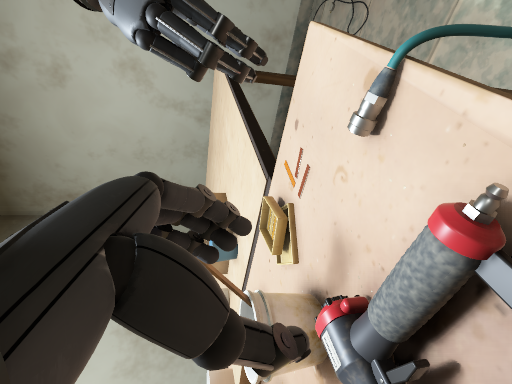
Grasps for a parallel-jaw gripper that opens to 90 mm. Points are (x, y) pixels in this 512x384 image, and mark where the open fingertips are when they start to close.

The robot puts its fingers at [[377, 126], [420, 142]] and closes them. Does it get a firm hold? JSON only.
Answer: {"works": false, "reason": "finger_hits_object"}

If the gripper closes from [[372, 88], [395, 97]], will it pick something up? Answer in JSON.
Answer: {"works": true}

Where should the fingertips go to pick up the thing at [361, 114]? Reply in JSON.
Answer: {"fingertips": [[365, 89], [401, 102]]}

